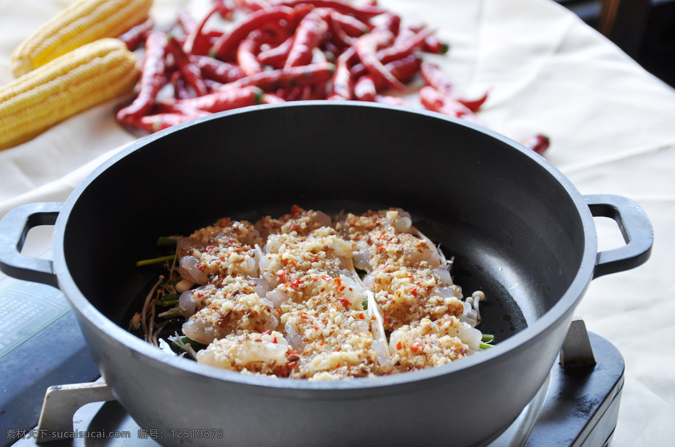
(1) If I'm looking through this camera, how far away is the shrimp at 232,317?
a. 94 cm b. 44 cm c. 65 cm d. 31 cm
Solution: b
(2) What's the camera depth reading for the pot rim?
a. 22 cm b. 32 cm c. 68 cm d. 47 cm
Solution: b
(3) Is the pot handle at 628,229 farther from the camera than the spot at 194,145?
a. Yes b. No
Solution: b
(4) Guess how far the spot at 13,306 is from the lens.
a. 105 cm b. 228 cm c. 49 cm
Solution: c
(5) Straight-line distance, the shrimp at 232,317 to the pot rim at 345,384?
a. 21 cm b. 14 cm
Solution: b
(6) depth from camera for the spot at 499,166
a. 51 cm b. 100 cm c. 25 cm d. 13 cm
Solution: a
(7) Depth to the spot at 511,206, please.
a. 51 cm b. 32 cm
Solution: a
